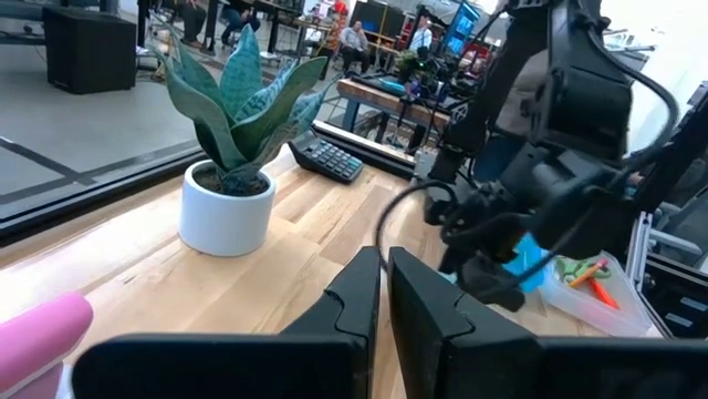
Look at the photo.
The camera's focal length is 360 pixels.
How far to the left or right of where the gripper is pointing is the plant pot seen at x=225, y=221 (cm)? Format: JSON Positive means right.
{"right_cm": -15}
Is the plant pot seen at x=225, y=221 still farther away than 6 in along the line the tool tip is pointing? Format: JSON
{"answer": true}
